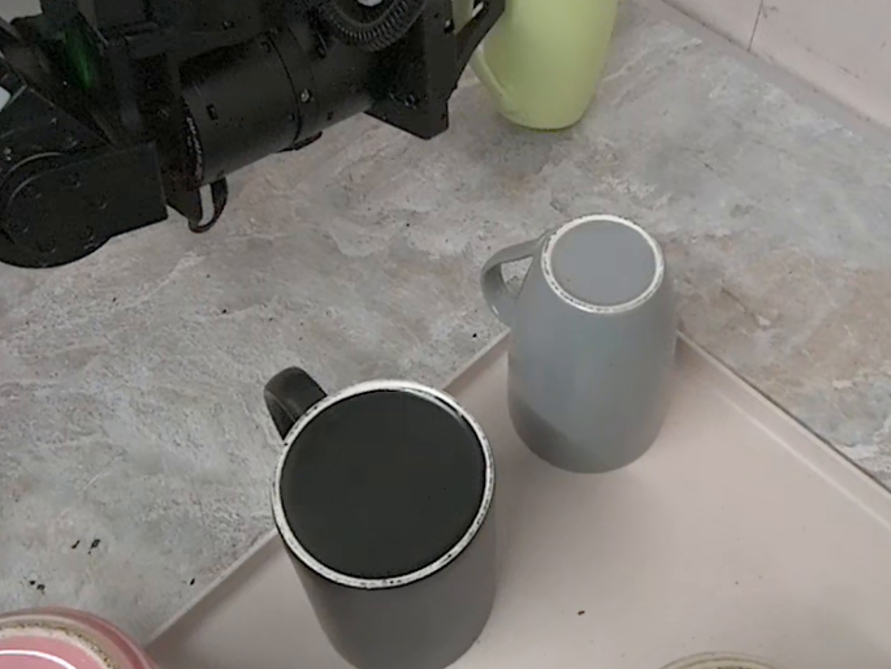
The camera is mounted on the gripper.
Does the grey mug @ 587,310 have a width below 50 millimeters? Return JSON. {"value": false}
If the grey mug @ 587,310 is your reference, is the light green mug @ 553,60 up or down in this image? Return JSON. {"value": "up"}
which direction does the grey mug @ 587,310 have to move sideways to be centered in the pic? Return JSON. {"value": "left"}
